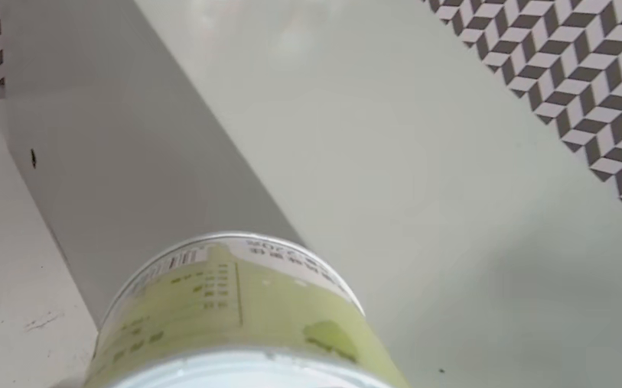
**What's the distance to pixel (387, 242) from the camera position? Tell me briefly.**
9.4 in from the camera.

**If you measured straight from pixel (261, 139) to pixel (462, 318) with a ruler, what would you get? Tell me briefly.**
roughly 4.5 in

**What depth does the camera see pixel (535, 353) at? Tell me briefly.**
Estimated at 9.4 in.

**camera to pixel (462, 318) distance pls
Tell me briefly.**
9.2 in, roughly.

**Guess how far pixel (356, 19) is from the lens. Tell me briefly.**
13.5 in, roughly.

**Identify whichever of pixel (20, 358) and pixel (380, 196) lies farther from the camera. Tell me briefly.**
Pixel (20, 358) is further away.

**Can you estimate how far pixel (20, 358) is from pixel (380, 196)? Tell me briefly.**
It's about 15.3 in.

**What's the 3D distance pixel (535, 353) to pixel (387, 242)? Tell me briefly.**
Straight line: 2.9 in.

